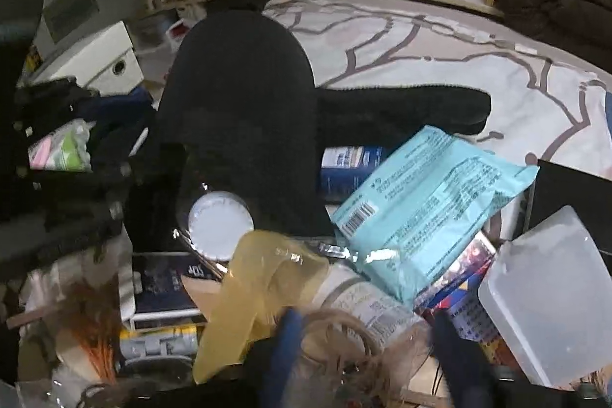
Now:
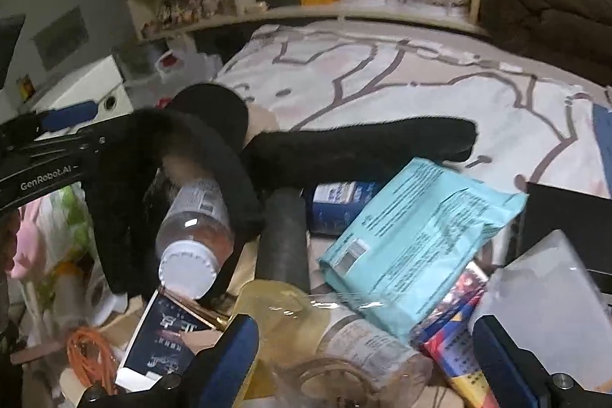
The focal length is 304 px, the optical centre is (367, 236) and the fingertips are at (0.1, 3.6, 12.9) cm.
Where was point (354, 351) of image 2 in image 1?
[357, 312]
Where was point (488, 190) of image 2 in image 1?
[500, 162]
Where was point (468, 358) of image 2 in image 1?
[473, 329]
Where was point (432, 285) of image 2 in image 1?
[441, 250]
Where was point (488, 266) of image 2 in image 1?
[496, 239]
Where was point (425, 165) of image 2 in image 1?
[437, 133]
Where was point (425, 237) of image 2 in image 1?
[436, 201]
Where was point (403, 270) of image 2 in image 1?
[412, 232]
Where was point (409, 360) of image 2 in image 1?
[414, 326]
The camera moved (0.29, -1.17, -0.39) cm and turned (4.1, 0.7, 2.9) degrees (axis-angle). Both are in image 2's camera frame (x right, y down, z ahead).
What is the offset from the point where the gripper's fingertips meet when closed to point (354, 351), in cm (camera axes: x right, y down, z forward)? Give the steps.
Match in image 1: (357, 312)
Lens distortion: too large to triangulate
Depth ≈ 16.7 cm
Right of the camera ≈ -0.7 cm
Down from the camera ≈ 6.6 cm
Offset = (right, down, depth) − fingertips = (-0.7, 6.6, 16.7) − (0.1, 3.6, 12.9) = (-0.8, 3.0, 3.8) cm
Between the fingers? no
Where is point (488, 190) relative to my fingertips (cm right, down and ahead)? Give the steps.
Match in image 1: (500, 162)
Lens distortion: too large to triangulate
Depth ≈ 21.8 cm
Right of the camera ≈ 9.3 cm
Down from the camera ≈ -3.5 cm
Offset = (right, down, depth) − fingertips = (9.3, -3.5, 21.8) − (0.1, 3.6, 12.9) = (9.2, -7.1, 8.9) cm
Between the fingers? no
